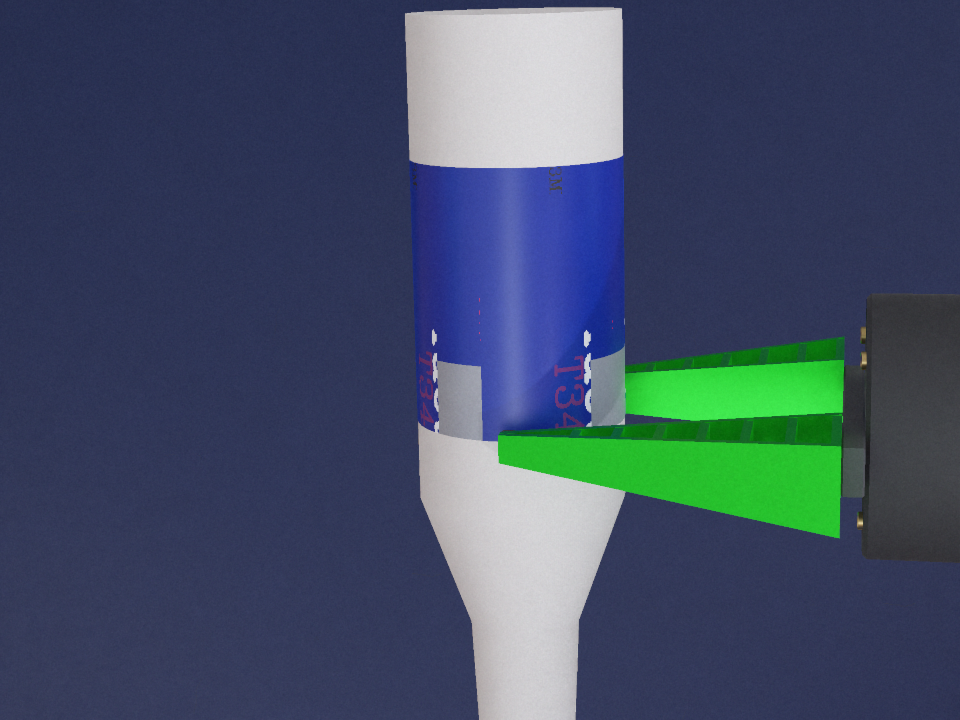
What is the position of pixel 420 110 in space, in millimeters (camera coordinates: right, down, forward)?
(-16, -68, 493)

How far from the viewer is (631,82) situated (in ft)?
5.439

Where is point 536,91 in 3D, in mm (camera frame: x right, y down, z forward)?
(15, -71, 478)

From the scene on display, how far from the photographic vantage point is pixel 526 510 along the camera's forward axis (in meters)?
0.502

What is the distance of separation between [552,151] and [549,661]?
0.150 meters

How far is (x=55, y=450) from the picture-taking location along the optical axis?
4.689 feet

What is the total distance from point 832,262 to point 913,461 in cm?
106.8

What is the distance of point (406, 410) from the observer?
56.68 inches

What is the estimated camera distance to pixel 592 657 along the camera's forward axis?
4.260ft

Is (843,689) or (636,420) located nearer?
(843,689)

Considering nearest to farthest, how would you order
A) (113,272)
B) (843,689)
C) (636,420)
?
(843,689) < (636,420) < (113,272)

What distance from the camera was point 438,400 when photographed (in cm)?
50.6

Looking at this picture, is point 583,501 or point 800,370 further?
point 800,370

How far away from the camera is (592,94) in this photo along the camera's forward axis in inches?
19.11

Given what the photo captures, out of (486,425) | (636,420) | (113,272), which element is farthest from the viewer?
(113,272)

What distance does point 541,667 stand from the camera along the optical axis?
0.528 m

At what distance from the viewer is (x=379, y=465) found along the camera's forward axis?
140.8cm

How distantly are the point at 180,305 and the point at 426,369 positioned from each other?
103.4cm

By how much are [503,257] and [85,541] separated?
95.4cm

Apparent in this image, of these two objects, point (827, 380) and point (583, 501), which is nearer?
point (583, 501)

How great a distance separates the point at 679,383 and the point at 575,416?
0.196 ft

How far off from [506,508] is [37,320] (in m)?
1.080

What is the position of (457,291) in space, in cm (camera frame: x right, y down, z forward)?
(-0.6, -1.9, 49.4)
